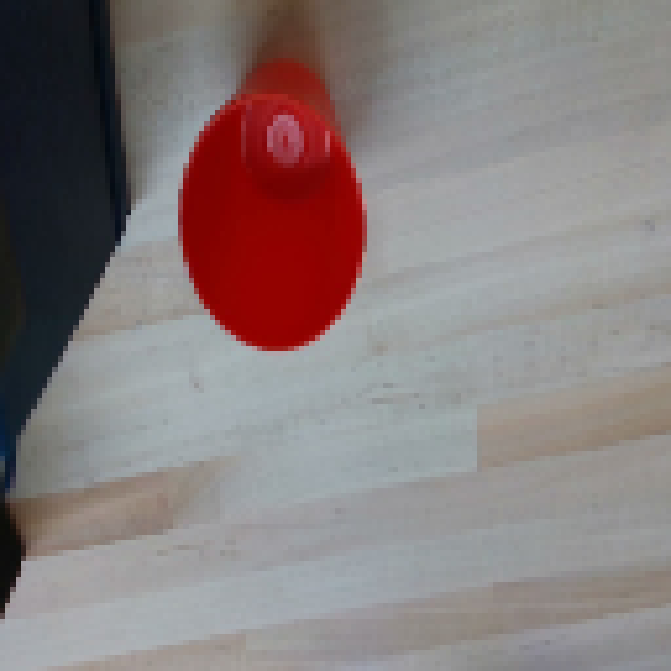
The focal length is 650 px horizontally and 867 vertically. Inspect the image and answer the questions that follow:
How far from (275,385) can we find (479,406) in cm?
12.2

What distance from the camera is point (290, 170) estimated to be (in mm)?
335

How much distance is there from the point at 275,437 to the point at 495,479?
0.139 metres

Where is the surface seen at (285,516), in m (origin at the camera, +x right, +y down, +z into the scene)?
(-0.033, 0.088, 0.417)

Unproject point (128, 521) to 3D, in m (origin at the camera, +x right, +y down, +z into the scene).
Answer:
(-0.133, 0.090, 0.418)

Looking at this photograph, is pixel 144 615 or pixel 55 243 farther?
pixel 144 615

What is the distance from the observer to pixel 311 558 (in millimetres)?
431

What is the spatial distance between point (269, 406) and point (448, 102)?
165 millimetres

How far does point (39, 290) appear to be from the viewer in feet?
0.796

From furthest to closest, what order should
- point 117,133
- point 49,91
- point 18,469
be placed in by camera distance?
point 18,469, point 117,133, point 49,91

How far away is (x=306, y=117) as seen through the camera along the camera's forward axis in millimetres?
323

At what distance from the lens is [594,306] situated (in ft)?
1.193

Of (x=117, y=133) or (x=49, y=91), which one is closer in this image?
(x=49, y=91)

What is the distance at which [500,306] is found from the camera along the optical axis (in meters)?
0.363

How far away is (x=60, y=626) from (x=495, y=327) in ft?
1.087

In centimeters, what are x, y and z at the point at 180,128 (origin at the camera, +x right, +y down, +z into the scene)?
(-7.8, -7.7, 32.7)

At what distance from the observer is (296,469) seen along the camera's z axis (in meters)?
0.404

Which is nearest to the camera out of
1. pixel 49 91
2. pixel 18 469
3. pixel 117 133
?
pixel 49 91

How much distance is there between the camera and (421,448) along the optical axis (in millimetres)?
398

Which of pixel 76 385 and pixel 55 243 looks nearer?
pixel 55 243

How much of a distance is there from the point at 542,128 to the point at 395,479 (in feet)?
0.587

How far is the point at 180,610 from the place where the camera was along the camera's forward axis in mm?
447

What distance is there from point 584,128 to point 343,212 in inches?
5.12
